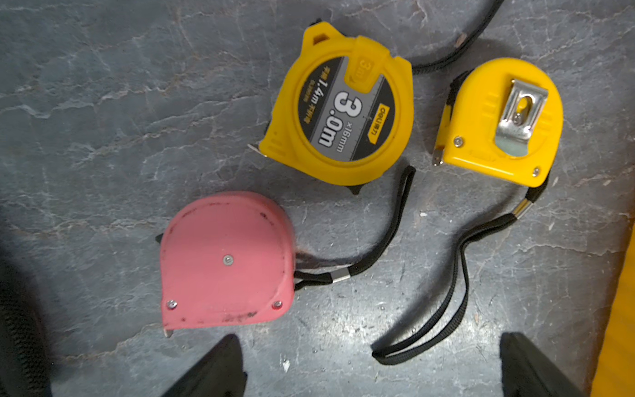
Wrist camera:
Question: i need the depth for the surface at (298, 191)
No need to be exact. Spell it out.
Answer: sixteen centimetres

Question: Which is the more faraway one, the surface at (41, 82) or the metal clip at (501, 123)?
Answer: the surface at (41, 82)

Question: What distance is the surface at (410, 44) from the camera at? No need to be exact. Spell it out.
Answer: fifteen centimetres

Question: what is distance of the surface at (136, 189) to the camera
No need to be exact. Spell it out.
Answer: seventeen centimetres

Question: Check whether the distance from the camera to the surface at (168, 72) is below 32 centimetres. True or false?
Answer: true

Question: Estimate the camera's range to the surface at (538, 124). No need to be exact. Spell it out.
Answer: thirteen centimetres

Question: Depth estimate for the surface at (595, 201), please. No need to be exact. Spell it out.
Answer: fifteen centimetres

